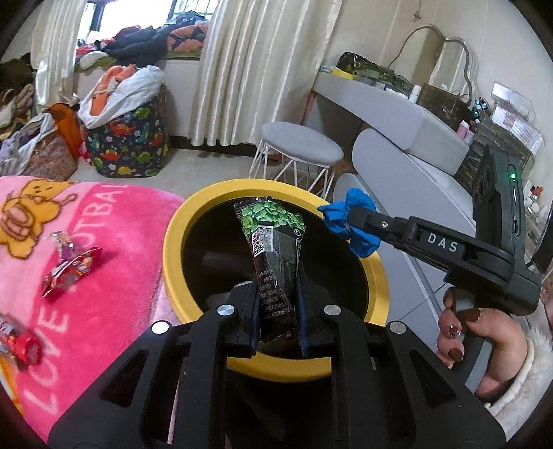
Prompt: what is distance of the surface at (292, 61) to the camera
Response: Approx. 918 mm

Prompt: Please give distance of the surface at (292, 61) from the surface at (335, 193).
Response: Approx. 766 mm

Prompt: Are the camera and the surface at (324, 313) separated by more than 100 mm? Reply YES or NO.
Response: NO

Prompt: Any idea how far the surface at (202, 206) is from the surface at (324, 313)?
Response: Approx. 204 mm

